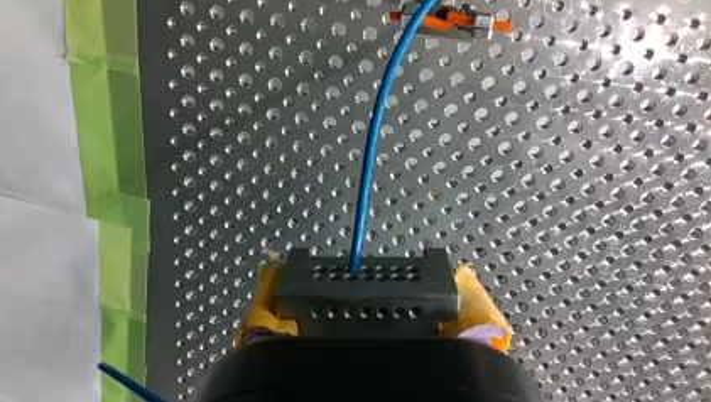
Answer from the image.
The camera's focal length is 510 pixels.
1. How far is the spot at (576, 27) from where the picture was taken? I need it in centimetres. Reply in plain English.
The camera sees the spot at (576, 27) at a depth of 31 cm.
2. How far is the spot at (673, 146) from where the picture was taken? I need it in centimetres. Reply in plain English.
The camera sees the spot at (673, 146) at a depth of 33 cm.
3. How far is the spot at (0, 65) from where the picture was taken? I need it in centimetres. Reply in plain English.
The camera sees the spot at (0, 65) at a depth of 36 cm.
